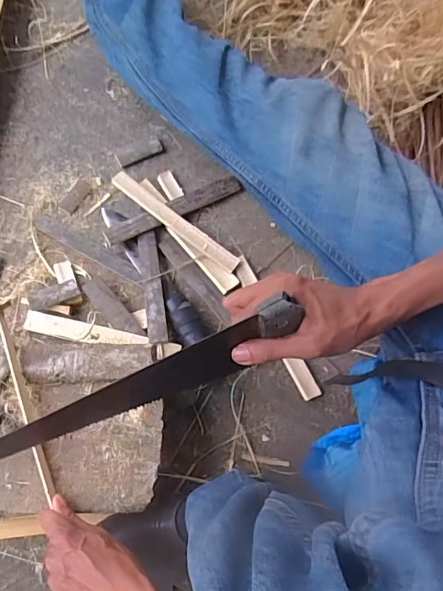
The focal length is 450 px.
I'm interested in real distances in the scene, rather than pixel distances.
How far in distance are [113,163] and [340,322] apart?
1.653 feet

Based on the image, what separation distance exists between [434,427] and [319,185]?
319 mm

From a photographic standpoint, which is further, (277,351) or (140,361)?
(140,361)

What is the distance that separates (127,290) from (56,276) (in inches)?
4.30

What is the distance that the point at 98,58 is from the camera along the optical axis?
2.674 ft

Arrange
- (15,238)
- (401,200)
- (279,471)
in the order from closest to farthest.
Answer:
(401,200), (279,471), (15,238)

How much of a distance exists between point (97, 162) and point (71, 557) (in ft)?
1.933

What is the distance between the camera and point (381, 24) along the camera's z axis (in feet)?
2.561

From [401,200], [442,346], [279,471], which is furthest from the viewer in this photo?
[279,471]

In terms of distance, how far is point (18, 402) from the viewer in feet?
1.586

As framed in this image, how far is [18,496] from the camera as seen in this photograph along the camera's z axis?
1.446ft

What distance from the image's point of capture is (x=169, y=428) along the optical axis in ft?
1.910

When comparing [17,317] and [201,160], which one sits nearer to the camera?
[17,317]

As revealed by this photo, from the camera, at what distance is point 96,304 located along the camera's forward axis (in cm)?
62.6

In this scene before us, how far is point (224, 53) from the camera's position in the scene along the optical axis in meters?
0.683

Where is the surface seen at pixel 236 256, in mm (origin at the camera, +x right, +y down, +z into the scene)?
(15, -54, 708)

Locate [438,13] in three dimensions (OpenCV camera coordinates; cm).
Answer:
(28.8, -38.4, 75.1)

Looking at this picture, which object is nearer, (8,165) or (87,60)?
(8,165)

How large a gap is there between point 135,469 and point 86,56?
0.717 meters

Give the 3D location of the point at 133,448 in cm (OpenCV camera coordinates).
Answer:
(-10.2, 17.7, 48.5)

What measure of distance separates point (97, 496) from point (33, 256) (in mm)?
373

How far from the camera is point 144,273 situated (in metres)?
0.657

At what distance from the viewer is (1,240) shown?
25.72 inches
